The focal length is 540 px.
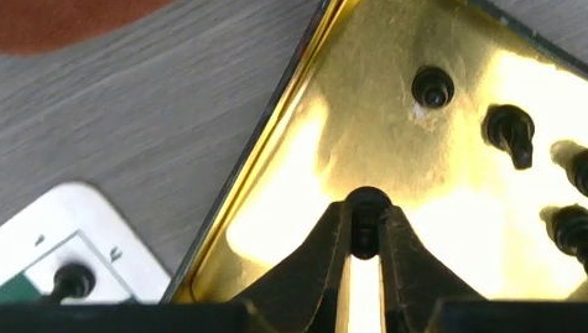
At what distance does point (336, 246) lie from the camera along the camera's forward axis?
0.111 metres

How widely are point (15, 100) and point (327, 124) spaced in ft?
0.433

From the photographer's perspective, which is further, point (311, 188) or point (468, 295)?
point (311, 188)

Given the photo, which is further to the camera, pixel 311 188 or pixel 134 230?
pixel 134 230

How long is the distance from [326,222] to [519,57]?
108 mm

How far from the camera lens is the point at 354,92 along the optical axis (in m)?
0.204

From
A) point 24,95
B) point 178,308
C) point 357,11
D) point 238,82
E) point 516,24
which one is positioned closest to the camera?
point 178,308

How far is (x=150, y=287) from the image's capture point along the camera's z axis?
254 mm

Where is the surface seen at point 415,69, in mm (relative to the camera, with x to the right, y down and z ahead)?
(46, -36, 196)

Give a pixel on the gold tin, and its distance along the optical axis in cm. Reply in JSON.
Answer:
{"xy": [375, 9], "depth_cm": 19.2}

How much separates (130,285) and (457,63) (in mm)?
174

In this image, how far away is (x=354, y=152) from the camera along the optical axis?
21.2cm

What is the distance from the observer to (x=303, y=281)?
0.091 metres

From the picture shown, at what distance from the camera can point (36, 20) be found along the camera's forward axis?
0.213m

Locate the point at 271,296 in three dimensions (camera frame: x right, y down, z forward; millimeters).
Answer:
(-3, 20, 86)

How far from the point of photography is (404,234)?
115mm

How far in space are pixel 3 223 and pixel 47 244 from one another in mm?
22

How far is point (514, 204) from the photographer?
205 mm
